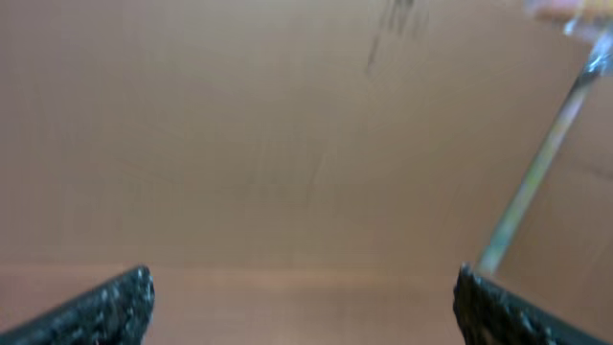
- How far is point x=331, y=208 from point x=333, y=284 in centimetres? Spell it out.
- nineteen centimetres
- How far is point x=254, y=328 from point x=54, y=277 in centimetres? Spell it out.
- thirty-nine centimetres
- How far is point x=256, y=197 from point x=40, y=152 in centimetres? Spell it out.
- forty-one centimetres
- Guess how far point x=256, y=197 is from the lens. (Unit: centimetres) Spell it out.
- seventy-one centimetres
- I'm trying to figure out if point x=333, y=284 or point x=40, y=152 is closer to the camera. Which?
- point x=40, y=152
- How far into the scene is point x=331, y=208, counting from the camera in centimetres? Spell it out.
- seventy-eight centimetres
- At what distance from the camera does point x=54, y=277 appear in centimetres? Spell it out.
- fifty-eight centimetres
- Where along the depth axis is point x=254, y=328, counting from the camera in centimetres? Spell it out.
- fifty-nine centimetres
